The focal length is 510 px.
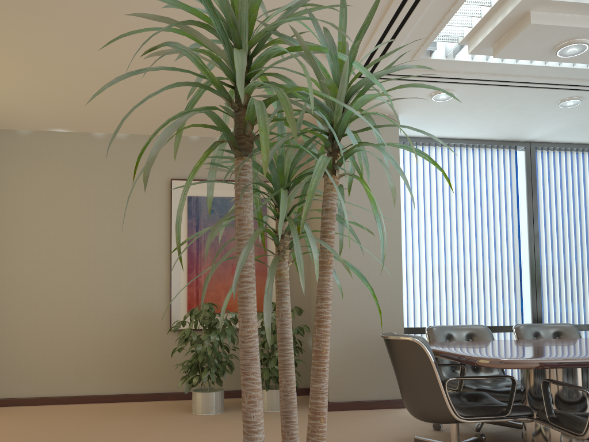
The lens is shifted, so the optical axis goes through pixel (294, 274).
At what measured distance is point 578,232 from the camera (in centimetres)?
642

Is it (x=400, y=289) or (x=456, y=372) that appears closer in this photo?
(x=456, y=372)

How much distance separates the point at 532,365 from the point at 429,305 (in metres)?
3.37

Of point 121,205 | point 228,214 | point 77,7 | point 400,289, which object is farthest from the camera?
point 121,205

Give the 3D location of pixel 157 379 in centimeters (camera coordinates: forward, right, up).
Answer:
(571, -154, -118)

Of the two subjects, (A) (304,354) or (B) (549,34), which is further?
(A) (304,354)

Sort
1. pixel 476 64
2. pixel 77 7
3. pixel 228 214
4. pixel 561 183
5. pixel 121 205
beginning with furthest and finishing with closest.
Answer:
1. pixel 561 183
2. pixel 121 205
3. pixel 476 64
4. pixel 77 7
5. pixel 228 214

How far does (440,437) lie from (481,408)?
42.2 inches

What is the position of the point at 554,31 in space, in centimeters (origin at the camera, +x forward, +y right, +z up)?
(339, 174, 163)

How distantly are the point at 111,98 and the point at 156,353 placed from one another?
2722 millimetres

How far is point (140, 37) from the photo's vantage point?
3751 millimetres

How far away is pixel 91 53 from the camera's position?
399 centimetres

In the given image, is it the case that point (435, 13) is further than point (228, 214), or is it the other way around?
point (435, 13)

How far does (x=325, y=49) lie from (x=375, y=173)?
4141mm

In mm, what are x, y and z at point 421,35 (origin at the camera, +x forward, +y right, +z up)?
(3781, 945, 1781)

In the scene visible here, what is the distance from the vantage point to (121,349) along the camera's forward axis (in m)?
5.68

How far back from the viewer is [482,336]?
14.8 ft

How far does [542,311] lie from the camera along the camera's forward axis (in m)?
6.32

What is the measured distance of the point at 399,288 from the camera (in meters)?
5.22

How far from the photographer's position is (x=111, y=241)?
18.8 feet

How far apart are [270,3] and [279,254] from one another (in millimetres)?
2634

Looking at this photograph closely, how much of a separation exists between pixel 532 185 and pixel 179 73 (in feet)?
14.4

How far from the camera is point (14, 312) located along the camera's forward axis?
554 centimetres
